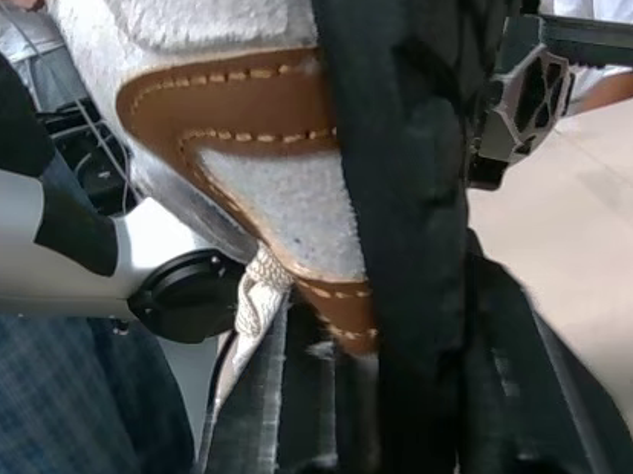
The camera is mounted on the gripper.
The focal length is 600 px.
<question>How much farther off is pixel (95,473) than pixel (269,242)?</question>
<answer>by 60 cm</answer>
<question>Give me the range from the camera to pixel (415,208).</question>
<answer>Maybe 6 cm.</answer>
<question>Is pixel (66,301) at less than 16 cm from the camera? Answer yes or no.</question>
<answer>No.</answer>
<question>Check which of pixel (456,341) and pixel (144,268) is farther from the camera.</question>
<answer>Pixel (144,268), by depth.</answer>
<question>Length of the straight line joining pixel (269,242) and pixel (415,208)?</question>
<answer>Roughly 2 cm.</answer>
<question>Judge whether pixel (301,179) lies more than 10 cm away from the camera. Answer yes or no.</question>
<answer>No.</answer>
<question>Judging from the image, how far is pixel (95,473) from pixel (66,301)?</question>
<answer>Roughly 45 cm in a straight line.</answer>
